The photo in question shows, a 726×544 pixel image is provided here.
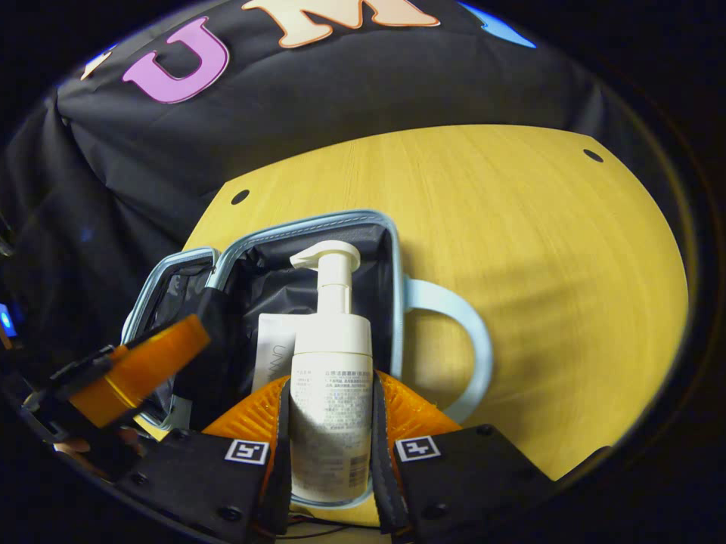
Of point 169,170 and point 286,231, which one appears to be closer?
point 286,231

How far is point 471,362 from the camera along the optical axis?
205 mm

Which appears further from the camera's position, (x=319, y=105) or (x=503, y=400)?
(x=319, y=105)

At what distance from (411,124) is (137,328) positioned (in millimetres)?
751

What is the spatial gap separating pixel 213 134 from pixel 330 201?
1.434ft

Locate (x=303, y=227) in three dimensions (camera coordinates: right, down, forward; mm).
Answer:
(-66, -58, 263)

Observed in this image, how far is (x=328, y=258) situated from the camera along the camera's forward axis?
149 mm

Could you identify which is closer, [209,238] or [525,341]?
[525,341]

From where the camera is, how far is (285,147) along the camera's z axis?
1.760 ft

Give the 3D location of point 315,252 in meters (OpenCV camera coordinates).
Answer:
(-0.030, -0.014, 0.151)

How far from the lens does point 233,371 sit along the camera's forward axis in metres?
0.23

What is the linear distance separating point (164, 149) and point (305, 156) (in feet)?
1.50

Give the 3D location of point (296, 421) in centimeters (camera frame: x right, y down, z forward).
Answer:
(-3.0, 8.4, 9.4)

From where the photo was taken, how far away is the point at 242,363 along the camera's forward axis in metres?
0.24

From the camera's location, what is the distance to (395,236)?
0.695 ft

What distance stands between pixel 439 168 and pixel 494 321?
30.8 cm

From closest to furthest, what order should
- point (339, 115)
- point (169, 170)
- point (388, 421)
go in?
point (388, 421)
point (339, 115)
point (169, 170)

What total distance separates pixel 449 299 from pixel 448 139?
0.44m

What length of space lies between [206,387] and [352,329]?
20.9cm

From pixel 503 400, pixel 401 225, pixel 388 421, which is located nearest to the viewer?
pixel 388 421

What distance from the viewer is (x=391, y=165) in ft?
1.40

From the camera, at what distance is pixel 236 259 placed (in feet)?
0.95

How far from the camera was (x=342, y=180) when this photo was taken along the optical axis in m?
0.44
